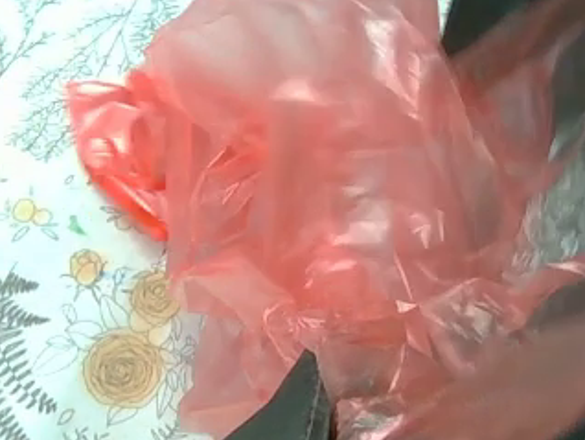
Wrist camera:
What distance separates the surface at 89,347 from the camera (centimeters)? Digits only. 37.3
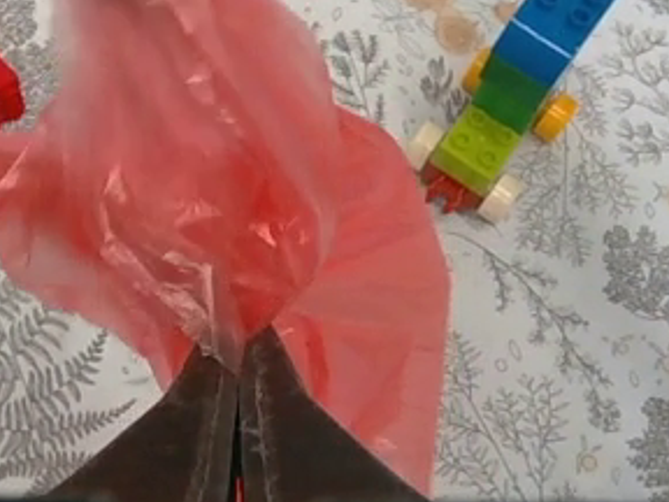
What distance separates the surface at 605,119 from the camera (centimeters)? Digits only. 54.4
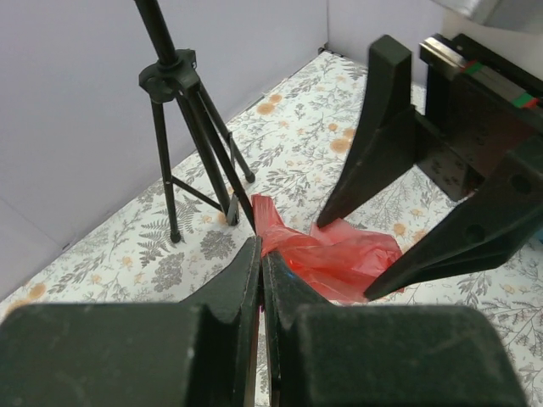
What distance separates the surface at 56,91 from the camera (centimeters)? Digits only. 47.3
